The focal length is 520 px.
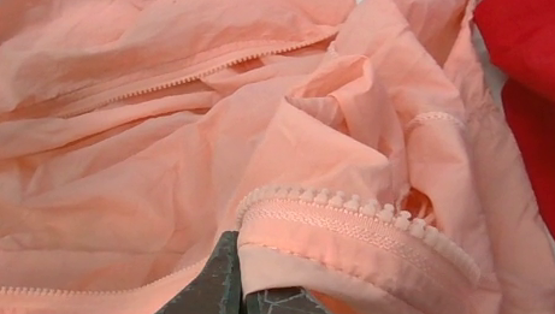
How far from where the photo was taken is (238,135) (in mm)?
293

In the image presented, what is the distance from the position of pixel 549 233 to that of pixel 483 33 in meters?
0.14

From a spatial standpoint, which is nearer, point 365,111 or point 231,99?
point 365,111

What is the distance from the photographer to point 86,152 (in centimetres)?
33.9

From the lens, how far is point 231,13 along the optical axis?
35.5 cm

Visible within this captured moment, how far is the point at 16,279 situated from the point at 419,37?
0.29m

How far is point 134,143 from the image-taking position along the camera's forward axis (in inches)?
13.17

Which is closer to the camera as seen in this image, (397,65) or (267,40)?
(397,65)

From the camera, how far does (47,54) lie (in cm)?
36.3

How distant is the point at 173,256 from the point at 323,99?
4.83 inches

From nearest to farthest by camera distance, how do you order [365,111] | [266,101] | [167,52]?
1. [365,111]
2. [266,101]
3. [167,52]

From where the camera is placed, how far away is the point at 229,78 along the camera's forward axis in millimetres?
346

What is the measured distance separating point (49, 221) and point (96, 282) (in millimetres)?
64

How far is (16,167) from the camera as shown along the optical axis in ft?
1.12

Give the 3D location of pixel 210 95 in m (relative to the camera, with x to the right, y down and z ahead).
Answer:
(-0.046, -0.041, 0.355)

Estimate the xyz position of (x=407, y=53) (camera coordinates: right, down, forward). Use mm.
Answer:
(72, -57, 297)

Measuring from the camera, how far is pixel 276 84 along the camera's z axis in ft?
1.02

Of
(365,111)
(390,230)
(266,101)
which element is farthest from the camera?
(266,101)

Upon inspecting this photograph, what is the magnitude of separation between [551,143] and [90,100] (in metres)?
0.30

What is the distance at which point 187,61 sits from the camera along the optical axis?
0.36 meters

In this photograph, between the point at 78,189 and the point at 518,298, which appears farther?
the point at 78,189

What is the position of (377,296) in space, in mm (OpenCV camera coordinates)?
(21, 30, 110)

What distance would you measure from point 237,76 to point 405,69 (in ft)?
0.35
